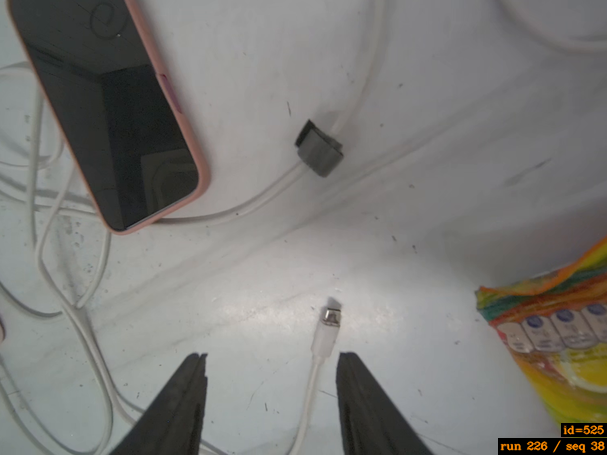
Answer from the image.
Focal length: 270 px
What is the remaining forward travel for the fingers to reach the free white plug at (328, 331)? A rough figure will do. 4 centimetres
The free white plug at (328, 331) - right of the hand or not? yes
